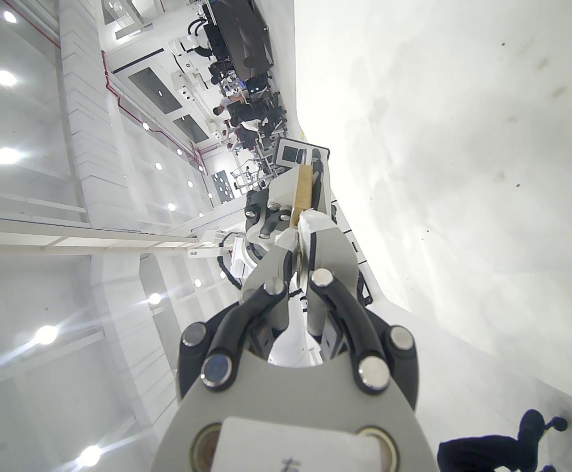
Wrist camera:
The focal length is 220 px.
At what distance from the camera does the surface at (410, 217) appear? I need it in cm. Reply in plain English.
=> The distance between the lens and the surface at (410, 217) is 29.5 cm.
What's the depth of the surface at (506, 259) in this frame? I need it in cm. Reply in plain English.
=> The surface at (506, 259) lies at roughly 17.3 cm from the camera.
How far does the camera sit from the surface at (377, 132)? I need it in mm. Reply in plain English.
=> The estimated depth of the surface at (377, 132) from the camera is 284 mm.
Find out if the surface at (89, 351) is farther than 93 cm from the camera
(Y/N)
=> Y.
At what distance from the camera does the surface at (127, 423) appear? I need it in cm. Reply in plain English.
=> From where the picture was taken, the surface at (127, 423) is about 230.3 cm away.
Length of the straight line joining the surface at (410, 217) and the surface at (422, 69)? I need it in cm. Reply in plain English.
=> Between the surface at (410, 217) and the surface at (422, 69), the distance is 17.9 cm.
